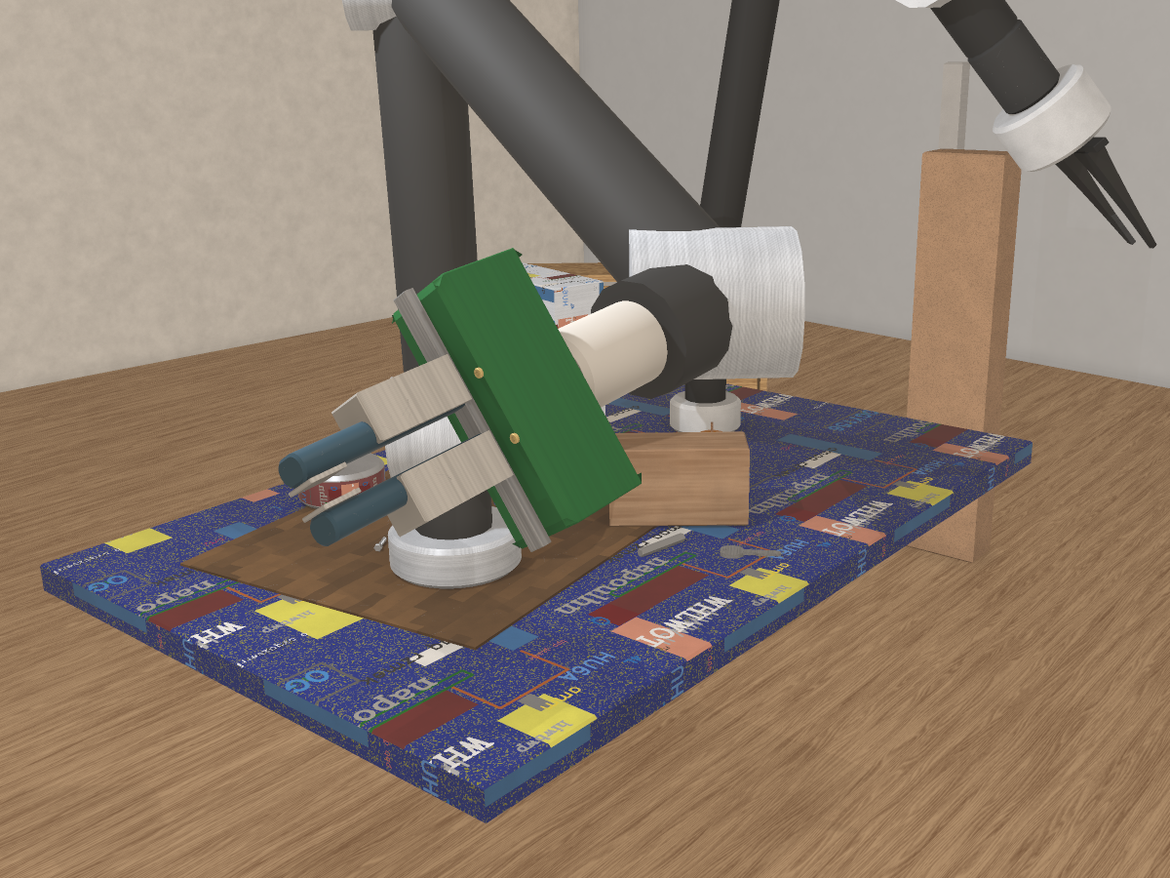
- Tell me the distance from the viewpoint to the key at pixel (740, 552).
A. 0.51m B. 1.08m
- B
- Estimate depth: the spot at pixel (328, 423).
A. 6.91m B. 3.80m
- B
- need distance the key at pixel (740, 552) to the block at pixel (685, 480)
A. 0.09m B. 0.13m
- A
- Using depth, how far is the spot at pixel (564, 334) from the spot at pixel (705, 435)?
A. 0.99m B. 0.56m C. 1.75m
- B
- From the camera, how far is the block at pixel (685, 480)?
A. 1.13m B. 2.26m C. 0.57m
- A
- Is the spot at pixel (564, 334) at a shallower depth than the spot at pixel (786, 216)?
A. No B. Yes
- B
